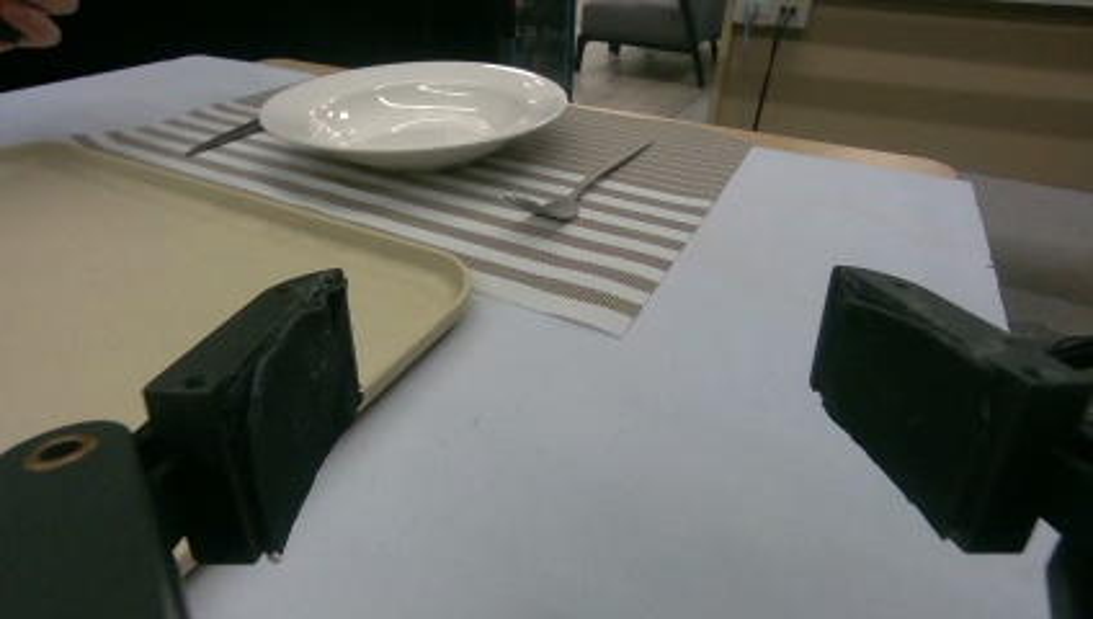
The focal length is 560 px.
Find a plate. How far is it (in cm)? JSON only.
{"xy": [411, 117], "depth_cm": 45.2}
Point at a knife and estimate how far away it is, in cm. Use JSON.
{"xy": [233, 135], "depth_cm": 43.9}
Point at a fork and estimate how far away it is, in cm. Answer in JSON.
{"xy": [560, 210], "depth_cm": 33.4}
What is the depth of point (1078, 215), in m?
1.963
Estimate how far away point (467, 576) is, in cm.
15.5
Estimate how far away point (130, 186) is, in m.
0.351
